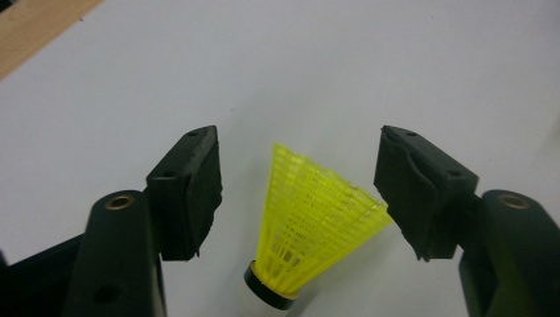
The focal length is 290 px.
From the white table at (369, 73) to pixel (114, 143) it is 0.18 m.
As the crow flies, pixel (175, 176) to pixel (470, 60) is 0.21 m.
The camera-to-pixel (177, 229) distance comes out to 0.07 m.
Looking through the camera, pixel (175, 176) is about 0.07 m away.
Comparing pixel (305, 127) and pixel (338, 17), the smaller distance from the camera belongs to pixel (305, 127).
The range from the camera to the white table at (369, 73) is 0.19 m.
